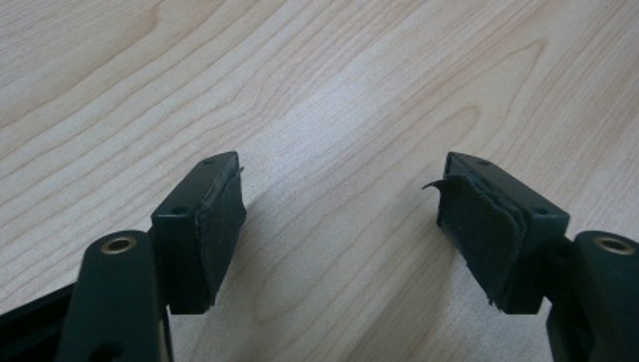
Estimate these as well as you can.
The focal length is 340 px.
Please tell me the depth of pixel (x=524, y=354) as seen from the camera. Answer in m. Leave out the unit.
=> 0.091
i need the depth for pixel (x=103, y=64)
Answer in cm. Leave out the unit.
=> 13.6
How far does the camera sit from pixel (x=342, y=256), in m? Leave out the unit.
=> 0.102
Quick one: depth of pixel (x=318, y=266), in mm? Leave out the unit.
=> 101
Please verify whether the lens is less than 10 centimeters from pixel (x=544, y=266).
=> Yes
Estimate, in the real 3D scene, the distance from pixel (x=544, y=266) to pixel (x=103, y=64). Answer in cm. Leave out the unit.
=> 16.1
